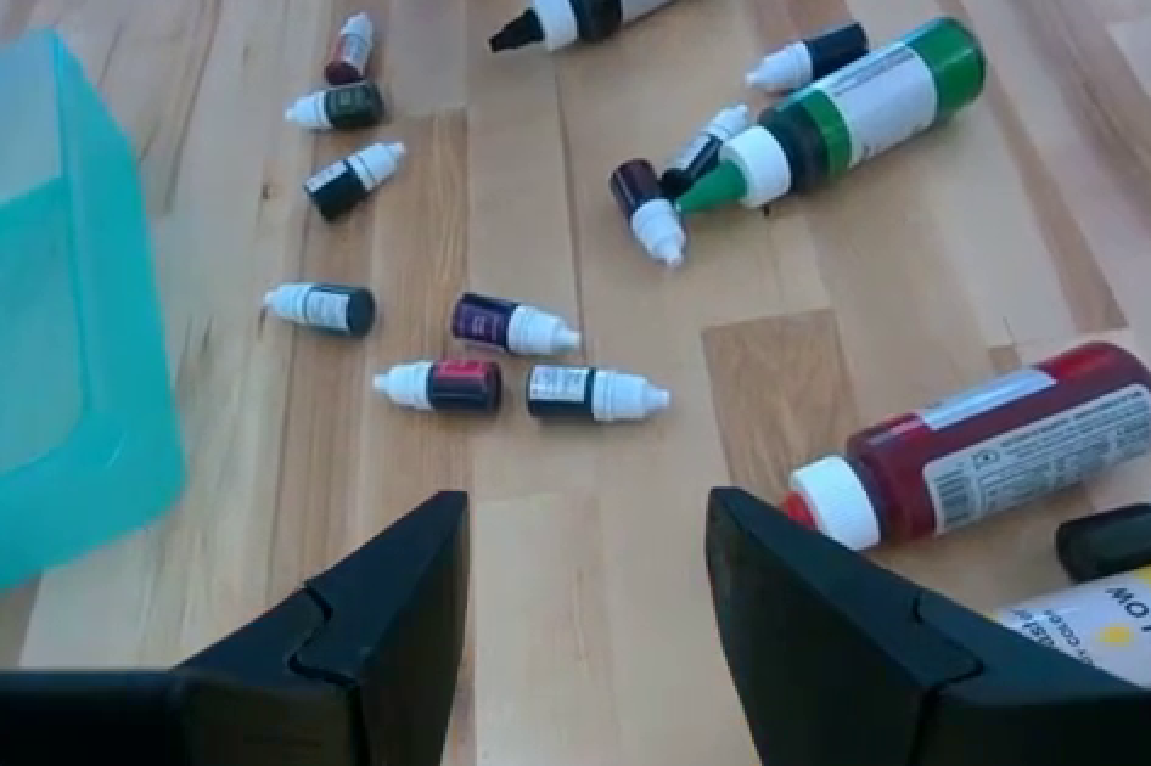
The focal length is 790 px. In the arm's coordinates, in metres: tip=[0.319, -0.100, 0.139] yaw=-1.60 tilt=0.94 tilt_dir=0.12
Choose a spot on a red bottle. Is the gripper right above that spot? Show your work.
Red bottle: pixel (957, 460)
Going straight down, the gripper lands at: (658, 726)
Offset right in the image ~ 0.089 m
Offset up in the image ~ 0.058 m
Image right, in the arm's axes = (cos(yaw), sin(yaw)) = (cos(-1.60), sin(-1.60)) = (-0.029, -1.000)
Image up, in the arm's axes = (-sin(yaw), cos(yaw)) = (1.000, -0.029)
Move = offset right * image right + offset up * image up = 0.089 * (-0.029, -1.000) + 0.058 * (1.000, -0.029) = (0.055, -0.091) m
Target = tip + move = (0.319, -0.100) + (0.055, -0.091) = (0.374, -0.191) m
Distance to move = sqrt(0.055**2 + (-0.091)**2) = 0.106 m
Lined up (within 0.02 m)? 0.106 >= 0.02, so no
